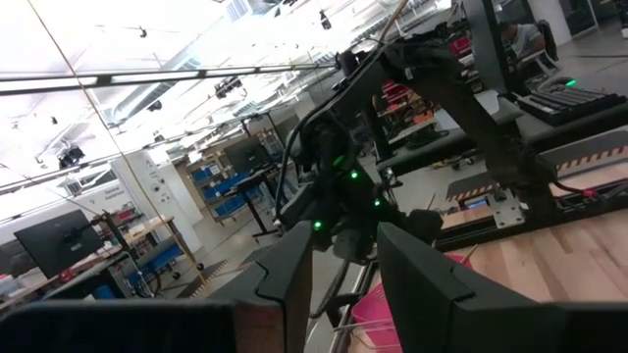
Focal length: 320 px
**Question:** I'm wondering how far the spot at pixel (132, 126) is from the spot at pixel (294, 46).
A) 0.78 meters
B) 0.39 meters
C) 1.54 meters
D) 3.07 meters
**Answer:** D

**Question:** In terms of distance to the camera, which is greater: the spot at pixel (136, 197) or the spot at pixel (410, 168)?
A) the spot at pixel (136, 197)
B) the spot at pixel (410, 168)
**Answer:** A

**Question:** I need to know: is the spot at pixel (536, 46) nearer the camera than the spot at pixel (582, 130) is?
A) No
B) Yes
**Answer:** A

**Question:** Depth of the spot at pixel (132, 126) from the viewer?
A) 5.39 meters
B) 2.60 meters
**Answer:** A

